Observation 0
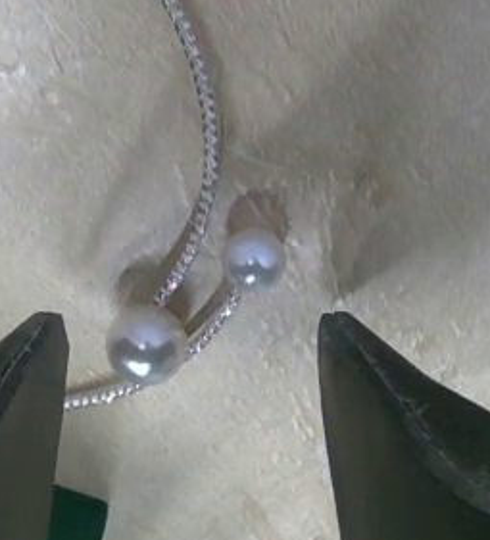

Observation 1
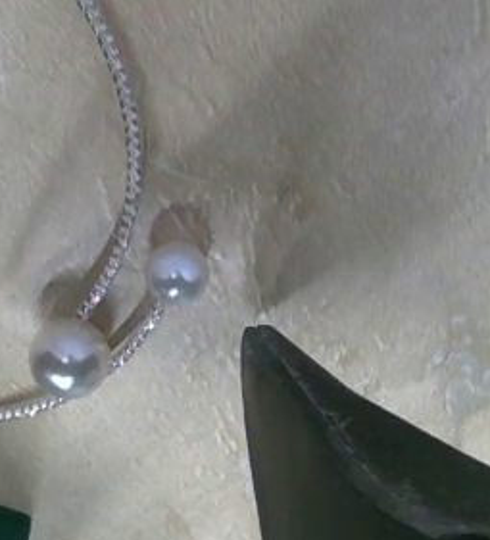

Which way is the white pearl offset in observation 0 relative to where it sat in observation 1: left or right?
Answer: right
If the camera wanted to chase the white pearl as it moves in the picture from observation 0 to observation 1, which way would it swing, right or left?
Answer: left
